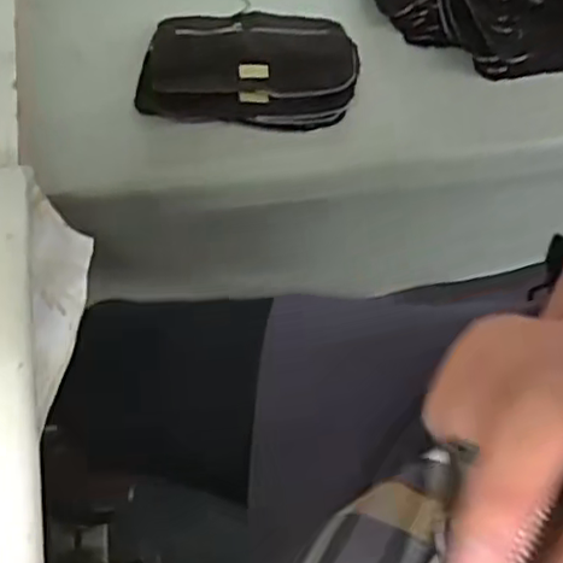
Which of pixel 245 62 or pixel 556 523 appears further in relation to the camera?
pixel 245 62

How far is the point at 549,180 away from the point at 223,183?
336mm

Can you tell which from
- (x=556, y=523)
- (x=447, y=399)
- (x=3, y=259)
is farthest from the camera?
(x=3, y=259)

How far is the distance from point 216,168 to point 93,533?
58.8 centimetres

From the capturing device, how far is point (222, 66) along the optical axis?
75.8 centimetres

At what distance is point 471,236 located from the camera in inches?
34.10

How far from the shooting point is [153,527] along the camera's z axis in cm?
101.8

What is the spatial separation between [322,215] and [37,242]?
1.316ft

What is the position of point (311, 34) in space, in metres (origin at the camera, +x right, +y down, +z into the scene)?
(0.029, -0.249, 0.781)

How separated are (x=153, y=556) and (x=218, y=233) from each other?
54.2 cm

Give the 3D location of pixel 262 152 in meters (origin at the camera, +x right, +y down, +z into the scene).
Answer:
(-0.019, -0.121, 0.723)

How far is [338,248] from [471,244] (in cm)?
15.5

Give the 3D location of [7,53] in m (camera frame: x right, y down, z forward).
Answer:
(-0.186, -0.154, 0.513)

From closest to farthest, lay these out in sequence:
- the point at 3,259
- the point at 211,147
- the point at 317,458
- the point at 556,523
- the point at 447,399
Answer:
the point at 556,523, the point at 447,399, the point at 3,259, the point at 317,458, the point at 211,147

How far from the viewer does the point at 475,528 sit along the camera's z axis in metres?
0.21

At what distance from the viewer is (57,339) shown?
16.96 inches

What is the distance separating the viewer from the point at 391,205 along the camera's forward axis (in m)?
0.80

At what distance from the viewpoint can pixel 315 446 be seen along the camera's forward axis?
585 millimetres

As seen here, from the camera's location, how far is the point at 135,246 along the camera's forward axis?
31.21 inches

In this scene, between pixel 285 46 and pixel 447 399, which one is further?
pixel 285 46

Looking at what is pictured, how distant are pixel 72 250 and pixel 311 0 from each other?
0.80 meters

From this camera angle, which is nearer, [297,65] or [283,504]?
[283,504]

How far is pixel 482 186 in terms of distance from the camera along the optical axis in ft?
2.60
